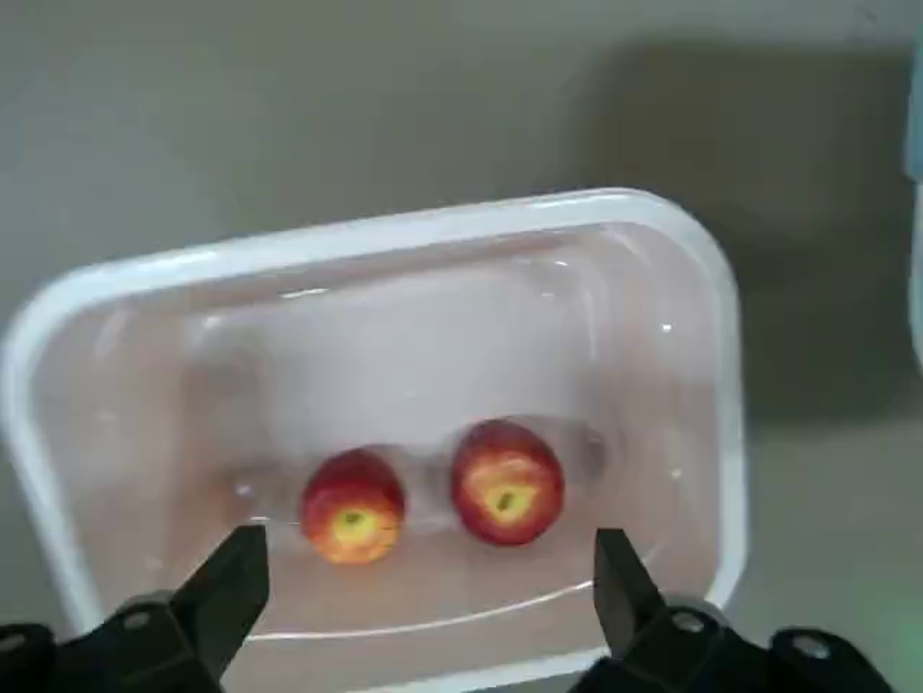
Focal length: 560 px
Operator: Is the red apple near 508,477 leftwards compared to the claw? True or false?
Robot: False.
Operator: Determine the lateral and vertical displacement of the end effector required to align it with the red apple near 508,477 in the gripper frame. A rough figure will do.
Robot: Right: 3 centimeters; down: 5 centimeters.
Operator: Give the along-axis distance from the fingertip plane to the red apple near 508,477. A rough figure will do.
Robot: 19 centimeters.
